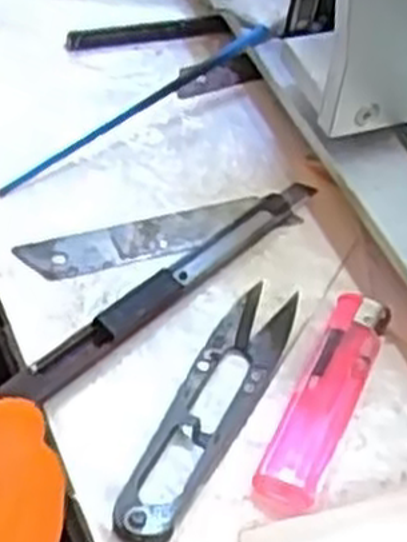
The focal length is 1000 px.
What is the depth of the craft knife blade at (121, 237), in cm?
35.0
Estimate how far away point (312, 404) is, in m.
0.31
